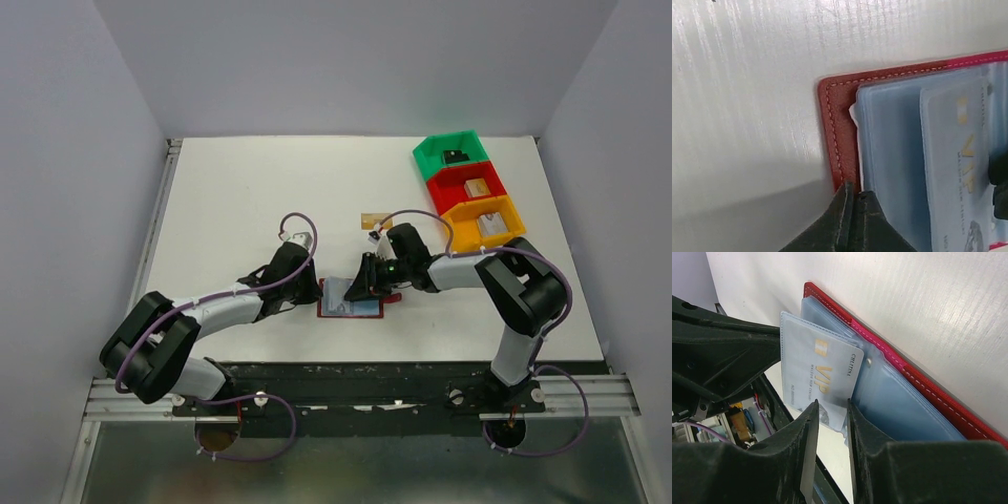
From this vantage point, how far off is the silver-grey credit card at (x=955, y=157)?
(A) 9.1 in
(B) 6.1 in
(B)
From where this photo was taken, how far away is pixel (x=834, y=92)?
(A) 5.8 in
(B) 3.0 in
(A)
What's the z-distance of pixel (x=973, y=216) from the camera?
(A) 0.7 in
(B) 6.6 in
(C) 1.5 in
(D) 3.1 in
(B)
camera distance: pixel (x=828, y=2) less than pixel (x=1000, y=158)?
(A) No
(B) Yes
(B)
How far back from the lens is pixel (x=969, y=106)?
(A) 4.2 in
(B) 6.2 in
(B)
